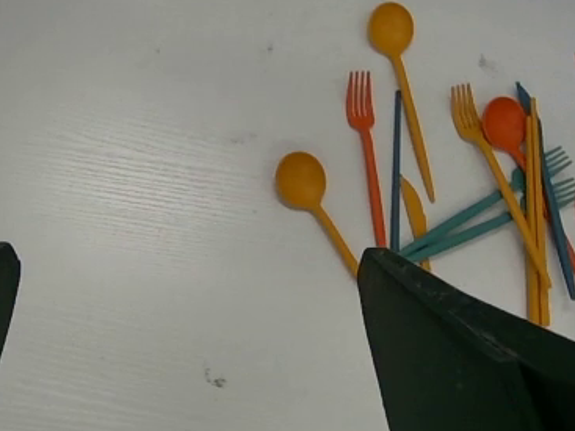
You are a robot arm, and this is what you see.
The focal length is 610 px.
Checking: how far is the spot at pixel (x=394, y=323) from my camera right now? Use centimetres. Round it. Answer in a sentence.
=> The estimated depth of the spot at pixel (x=394, y=323) from the camera is 13 cm.
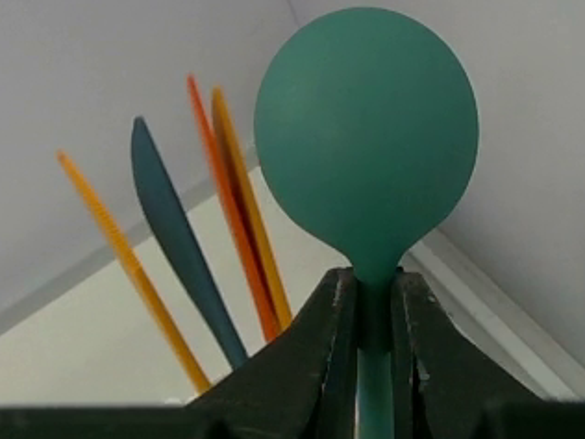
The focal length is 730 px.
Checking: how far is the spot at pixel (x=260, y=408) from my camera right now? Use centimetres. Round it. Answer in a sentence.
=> The estimated depth of the spot at pixel (x=260, y=408) from the camera is 8 cm.
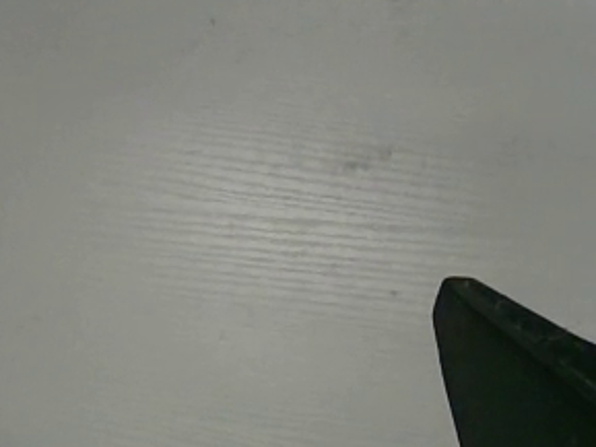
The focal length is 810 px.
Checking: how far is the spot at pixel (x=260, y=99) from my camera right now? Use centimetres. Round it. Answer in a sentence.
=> The estimated depth of the spot at pixel (x=260, y=99) from the camera is 38 cm.
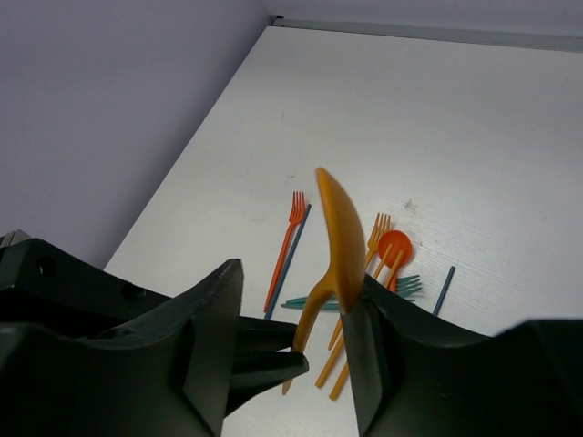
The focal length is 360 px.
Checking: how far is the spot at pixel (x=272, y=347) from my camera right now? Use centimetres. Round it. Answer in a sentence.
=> The estimated depth of the spot at pixel (x=272, y=347) from the camera is 17 cm.
